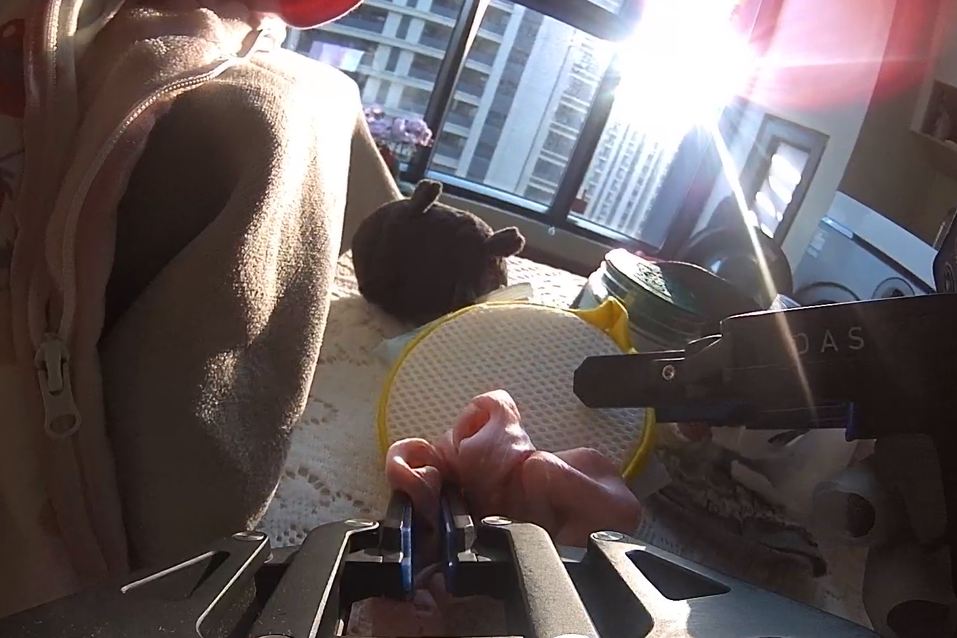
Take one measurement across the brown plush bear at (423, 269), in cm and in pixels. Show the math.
True span ≈ 6.6 cm
Opposite edges: (396, 317), (459, 210)
Span in the image = √((459 − 396)² + (317 − 210)²) = 124 px
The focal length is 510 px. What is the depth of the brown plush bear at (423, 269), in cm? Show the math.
Depth = focal length × true span / span in the image = 510 × 6.6 / 124 = 27.1 cm
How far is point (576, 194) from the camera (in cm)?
219.2
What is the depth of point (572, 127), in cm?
205.4
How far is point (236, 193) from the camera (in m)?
0.098
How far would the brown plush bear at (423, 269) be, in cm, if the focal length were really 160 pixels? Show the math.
Depth = focal length × true span / span in the image = 160 × 6.6 / 124 = 8.5 cm
